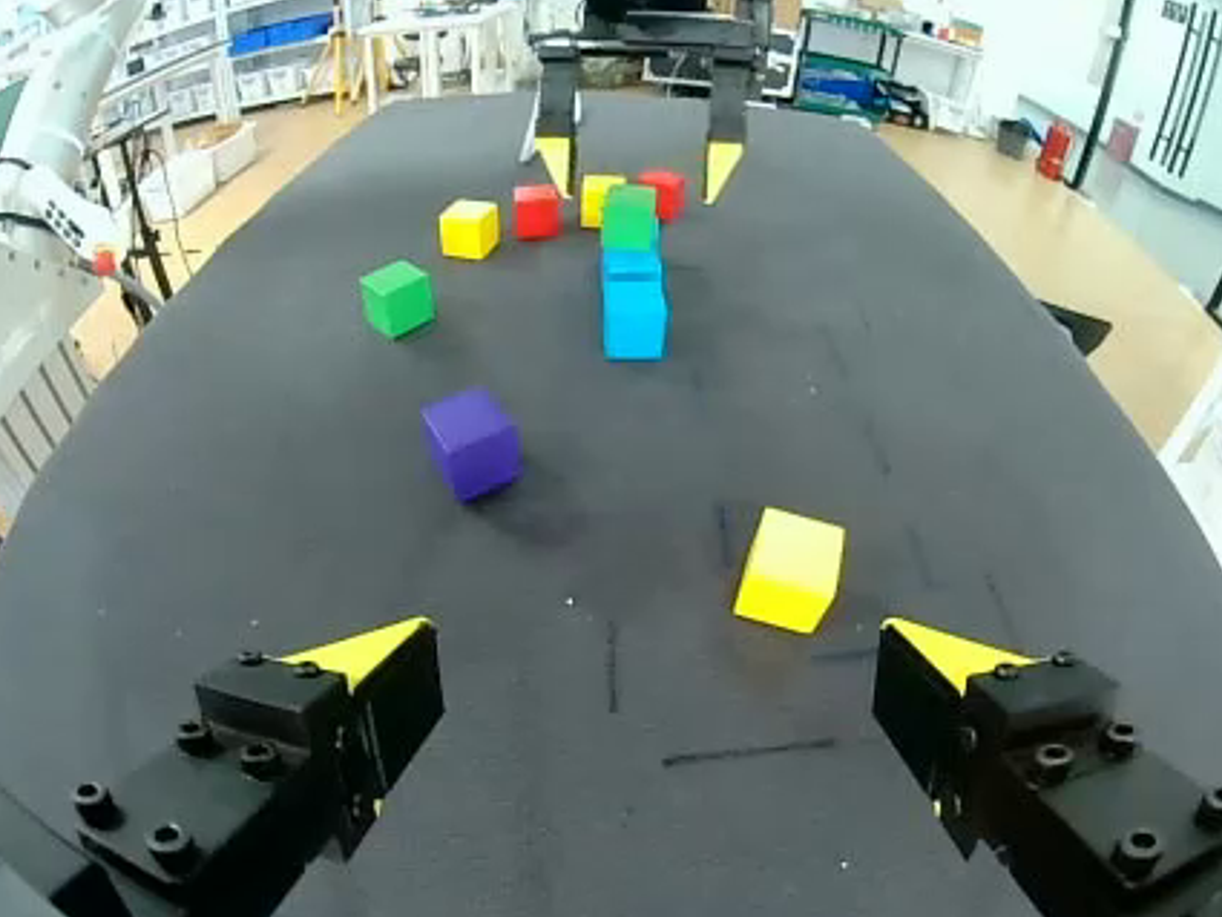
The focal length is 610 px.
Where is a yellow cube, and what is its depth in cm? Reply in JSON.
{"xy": [792, 567], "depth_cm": 19.4}
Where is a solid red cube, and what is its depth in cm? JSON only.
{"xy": [536, 205], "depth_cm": 39.6}
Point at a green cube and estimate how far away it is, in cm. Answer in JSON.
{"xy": [395, 294], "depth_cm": 29.7}
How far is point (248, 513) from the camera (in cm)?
21.5
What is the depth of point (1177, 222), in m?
2.75
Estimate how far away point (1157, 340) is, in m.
2.02
